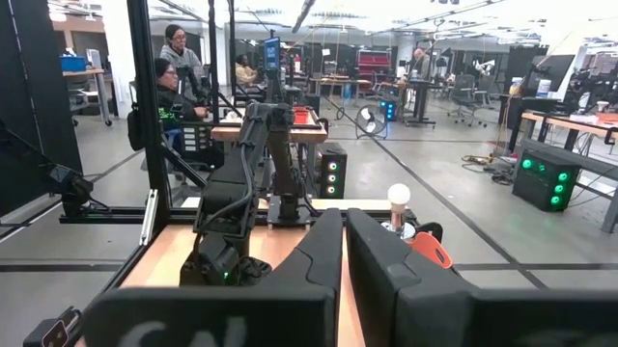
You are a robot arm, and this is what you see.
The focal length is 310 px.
Query: How far away from the viewer does the surface at (x=557, y=201) sit?
Result: The distance from the camera to the surface at (x=557, y=201) is 3.1 m.
Query: How far does the surface at (x=574, y=46) lie from the point of view of this shot?
Result: From where the picture was taken, the surface at (x=574, y=46) is about 3.3 m away.
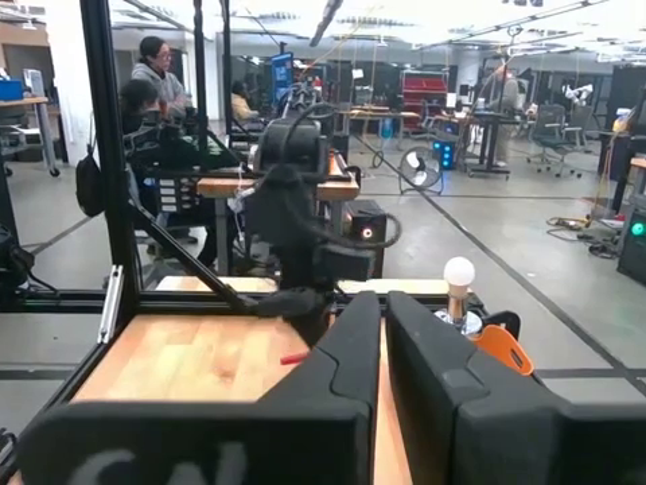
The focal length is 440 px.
Query: How far away from the viewer does the surface at (x=621, y=313) sit?
Result: The distance from the camera to the surface at (x=621, y=313) is 2.9 m.
Query: How far does the surface at (x=440, y=97) lie from the point of view of this shot?
Result: From where the picture was taken, the surface at (x=440, y=97) is about 5.2 m away.
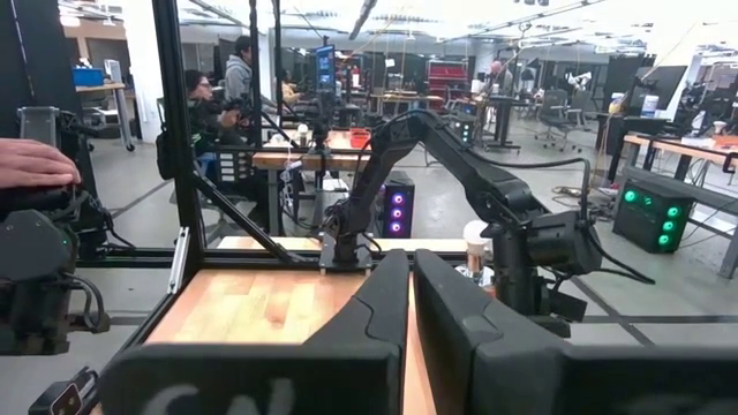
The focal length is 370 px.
Query: How far away from the viewer does the surface at (x=693, y=100) sit?
Result: The distance from the camera to the surface at (x=693, y=100) is 3.3 m.
Query: How far does the surface at (x=323, y=22) lie from the point of view of this shot?
Result: From where the picture was taken, the surface at (x=323, y=22) is about 4.5 m away.
